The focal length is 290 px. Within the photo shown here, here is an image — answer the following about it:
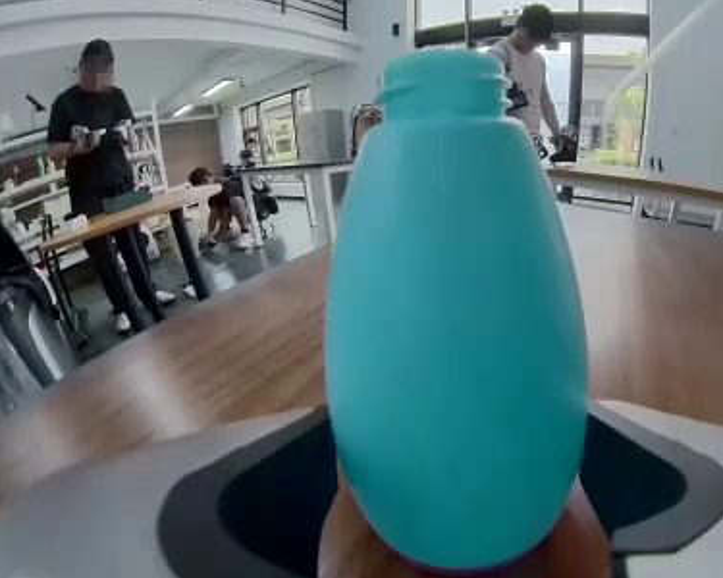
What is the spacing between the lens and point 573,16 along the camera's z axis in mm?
2103

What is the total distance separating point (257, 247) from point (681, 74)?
5.111 m

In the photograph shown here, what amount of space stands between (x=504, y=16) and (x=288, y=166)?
3.652m

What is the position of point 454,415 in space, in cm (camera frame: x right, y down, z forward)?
(2.2, 3.4, 7.1)

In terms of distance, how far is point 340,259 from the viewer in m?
0.091

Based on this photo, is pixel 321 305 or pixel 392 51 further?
pixel 392 51

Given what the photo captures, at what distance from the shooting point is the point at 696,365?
105 mm

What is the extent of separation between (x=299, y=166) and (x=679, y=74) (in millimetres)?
4194

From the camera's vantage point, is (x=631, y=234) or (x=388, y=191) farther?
(x=631, y=234)

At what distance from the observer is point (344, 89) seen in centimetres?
458.0

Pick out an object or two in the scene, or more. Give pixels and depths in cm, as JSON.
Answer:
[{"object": "teal egg-shaped spray bottle", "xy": [455, 341], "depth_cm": 7.0}]

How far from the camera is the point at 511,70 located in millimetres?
1136

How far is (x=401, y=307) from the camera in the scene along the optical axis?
2.94 inches

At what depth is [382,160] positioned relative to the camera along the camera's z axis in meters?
0.078

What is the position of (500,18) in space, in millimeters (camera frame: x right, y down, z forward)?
(1594, -3744, 2710)

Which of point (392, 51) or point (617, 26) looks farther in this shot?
point (392, 51)

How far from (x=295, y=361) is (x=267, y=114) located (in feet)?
23.494

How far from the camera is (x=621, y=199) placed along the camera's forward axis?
269.9 centimetres
